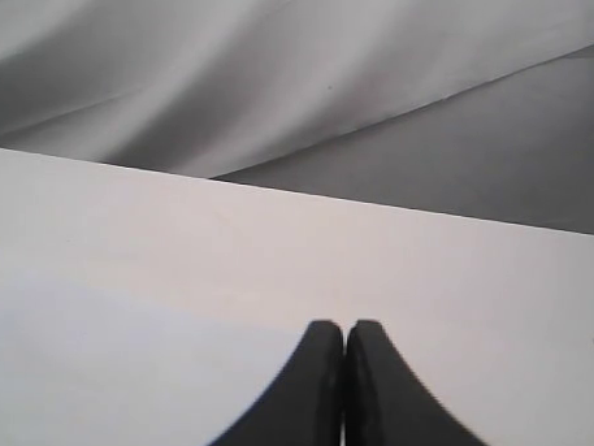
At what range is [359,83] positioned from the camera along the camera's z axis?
0.998 meters

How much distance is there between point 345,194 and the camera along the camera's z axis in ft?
3.602

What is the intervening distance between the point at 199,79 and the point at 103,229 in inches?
17.09

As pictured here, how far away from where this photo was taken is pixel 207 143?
1.163 m

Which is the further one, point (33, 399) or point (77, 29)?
point (77, 29)

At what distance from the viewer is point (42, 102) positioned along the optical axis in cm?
125.9

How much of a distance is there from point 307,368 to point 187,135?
3.595 feet

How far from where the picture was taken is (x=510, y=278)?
59.7 centimetres

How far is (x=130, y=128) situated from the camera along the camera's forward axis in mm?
1178

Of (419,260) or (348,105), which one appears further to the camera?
(348,105)

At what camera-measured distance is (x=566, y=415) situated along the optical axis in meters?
0.427

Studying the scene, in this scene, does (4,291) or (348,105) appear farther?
(348,105)

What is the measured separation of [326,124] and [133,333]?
59.7 centimetres

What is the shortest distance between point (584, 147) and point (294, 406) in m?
0.948

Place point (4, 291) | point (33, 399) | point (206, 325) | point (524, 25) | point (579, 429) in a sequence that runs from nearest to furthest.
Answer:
point (579, 429) → point (33, 399) → point (206, 325) → point (4, 291) → point (524, 25)

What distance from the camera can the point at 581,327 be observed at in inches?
20.49

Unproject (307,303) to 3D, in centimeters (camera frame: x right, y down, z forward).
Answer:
(0.9, 7.2, 57.0)

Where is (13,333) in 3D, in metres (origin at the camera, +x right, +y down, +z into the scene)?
(-0.231, 0.090, 0.544)

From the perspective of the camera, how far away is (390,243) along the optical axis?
2.207ft

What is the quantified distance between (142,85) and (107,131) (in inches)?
4.80

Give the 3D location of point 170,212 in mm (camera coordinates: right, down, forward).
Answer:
(-149, -12, 773)

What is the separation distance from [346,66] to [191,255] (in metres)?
0.462

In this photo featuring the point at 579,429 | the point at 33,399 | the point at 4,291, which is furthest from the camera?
the point at 4,291
